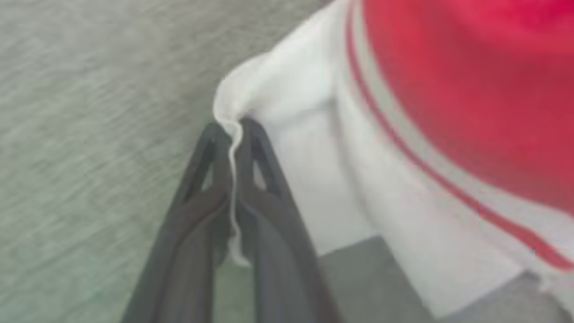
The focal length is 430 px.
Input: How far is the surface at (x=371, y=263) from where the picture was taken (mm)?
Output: The depth is 109 millimeters.
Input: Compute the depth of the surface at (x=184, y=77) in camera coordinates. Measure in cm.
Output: It's 10.0 centimeters away.
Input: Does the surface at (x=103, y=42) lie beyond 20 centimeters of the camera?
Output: nope
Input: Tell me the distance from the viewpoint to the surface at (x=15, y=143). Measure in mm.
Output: Estimated at 96 millimeters.
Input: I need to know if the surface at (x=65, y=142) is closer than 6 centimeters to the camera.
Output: nope
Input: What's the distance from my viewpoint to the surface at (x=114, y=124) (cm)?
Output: Roughly 9.9 centimeters from the viewpoint.
